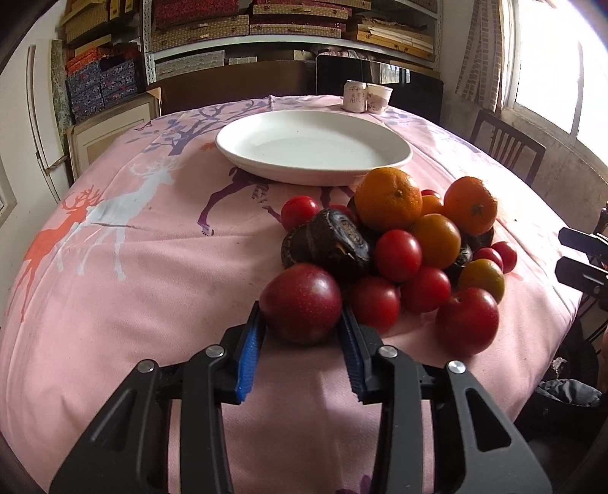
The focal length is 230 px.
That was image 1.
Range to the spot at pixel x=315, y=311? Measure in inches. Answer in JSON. {"estimate_in": 3.8}
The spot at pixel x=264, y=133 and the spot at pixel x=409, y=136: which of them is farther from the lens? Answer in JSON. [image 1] {"estimate": "spot at pixel x=409, y=136"}
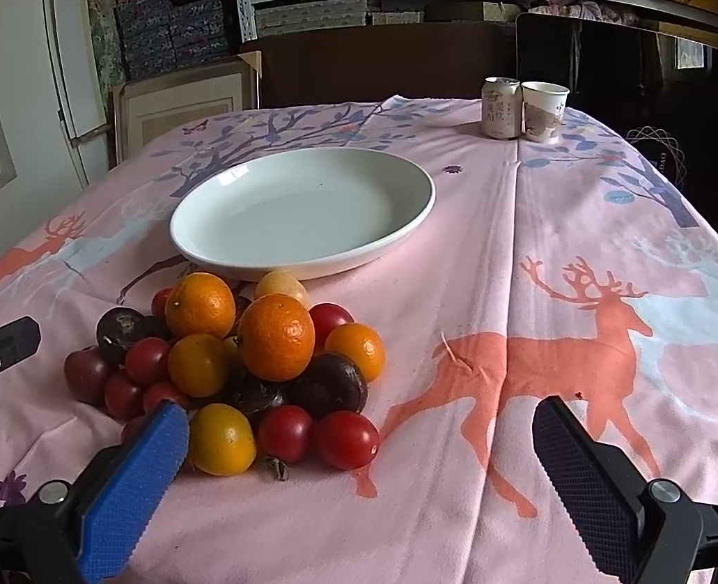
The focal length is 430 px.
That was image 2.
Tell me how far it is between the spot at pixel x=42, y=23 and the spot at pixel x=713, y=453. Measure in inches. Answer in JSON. {"estimate_in": 75.6}
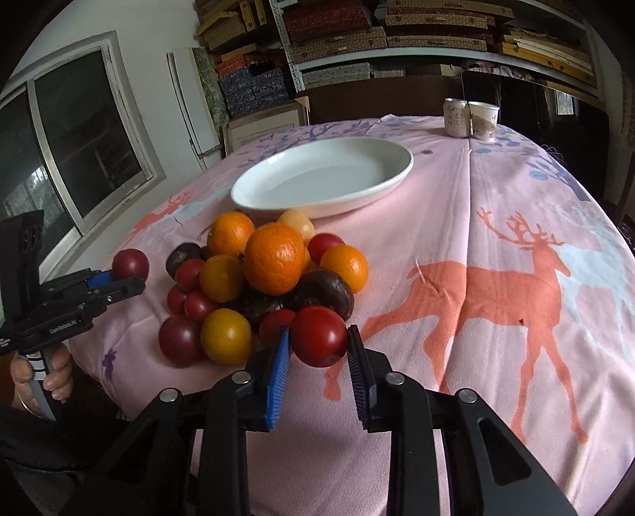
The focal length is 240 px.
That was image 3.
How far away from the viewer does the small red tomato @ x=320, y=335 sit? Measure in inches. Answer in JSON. {"estimate_in": 4.3}
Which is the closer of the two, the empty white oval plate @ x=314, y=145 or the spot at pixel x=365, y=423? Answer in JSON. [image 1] {"estimate": "spot at pixel x=365, y=423"}
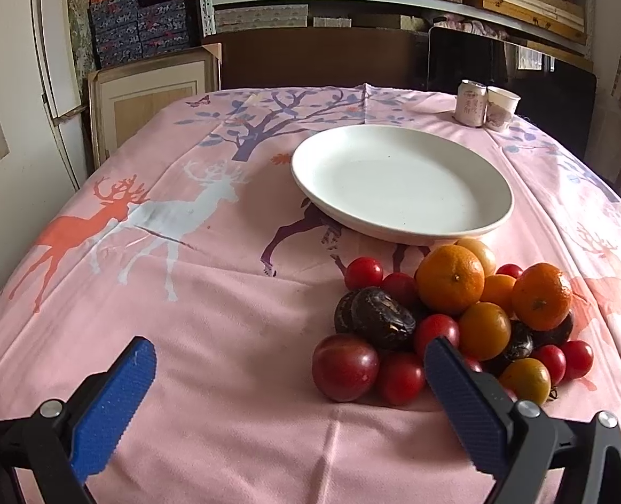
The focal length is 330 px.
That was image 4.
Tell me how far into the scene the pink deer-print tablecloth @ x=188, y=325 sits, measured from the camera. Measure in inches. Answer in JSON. {"estimate_in": 9.0}
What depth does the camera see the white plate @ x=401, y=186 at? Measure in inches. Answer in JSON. {"estimate_in": 14.8}
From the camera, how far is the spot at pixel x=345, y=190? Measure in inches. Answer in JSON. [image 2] {"estimate_in": 18.4}
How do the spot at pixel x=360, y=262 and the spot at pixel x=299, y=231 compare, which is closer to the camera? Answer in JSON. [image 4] {"estimate": "spot at pixel x=360, y=262"}
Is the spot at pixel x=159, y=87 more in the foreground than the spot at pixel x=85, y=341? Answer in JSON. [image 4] {"estimate": false}
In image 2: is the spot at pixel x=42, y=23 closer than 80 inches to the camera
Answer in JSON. {"estimate": true}
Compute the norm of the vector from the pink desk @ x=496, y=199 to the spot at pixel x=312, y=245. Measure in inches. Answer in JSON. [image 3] {"estimate_in": 9.0}
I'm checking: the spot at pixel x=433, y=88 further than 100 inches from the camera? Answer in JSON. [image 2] {"estimate": false}
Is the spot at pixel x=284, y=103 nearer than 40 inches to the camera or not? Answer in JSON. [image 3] {"estimate": false}
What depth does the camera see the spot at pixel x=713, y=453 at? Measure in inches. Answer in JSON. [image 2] {"estimate_in": 6.5}
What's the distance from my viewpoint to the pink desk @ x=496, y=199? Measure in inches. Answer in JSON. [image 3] {"estimate_in": 9.0}
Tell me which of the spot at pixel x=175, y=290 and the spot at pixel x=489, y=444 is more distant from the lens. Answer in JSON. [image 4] {"estimate": "spot at pixel x=175, y=290"}
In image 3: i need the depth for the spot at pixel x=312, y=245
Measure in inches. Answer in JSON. {"estimate_in": 8.0}
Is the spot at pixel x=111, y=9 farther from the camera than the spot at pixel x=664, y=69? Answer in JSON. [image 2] {"estimate": true}
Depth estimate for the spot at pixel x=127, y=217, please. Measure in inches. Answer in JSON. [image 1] {"estimate_in": 7.8}
